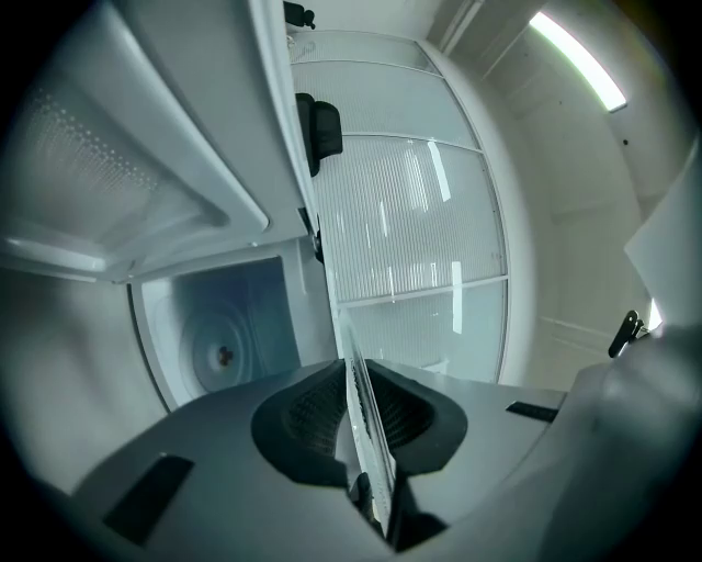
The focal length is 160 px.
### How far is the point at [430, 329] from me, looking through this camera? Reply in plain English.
Looking through the camera, the point at [430, 329] is about 98.7 centimetres away.

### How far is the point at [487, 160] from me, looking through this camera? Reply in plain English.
Looking through the camera, the point at [487, 160] is about 97.9 centimetres away.

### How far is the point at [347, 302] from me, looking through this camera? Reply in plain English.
Looking through the camera, the point at [347, 302] is about 91.7 centimetres away.

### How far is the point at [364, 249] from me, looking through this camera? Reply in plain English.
Looking through the camera, the point at [364, 249] is about 91.5 centimetres away.

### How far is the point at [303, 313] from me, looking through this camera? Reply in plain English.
Looking through the camera, the point at [303, 313] is about 12.5 centimetres away.

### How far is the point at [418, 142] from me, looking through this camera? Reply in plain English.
Looking through the camera, the point at [418, 142] is about 91.7 centimetres away.

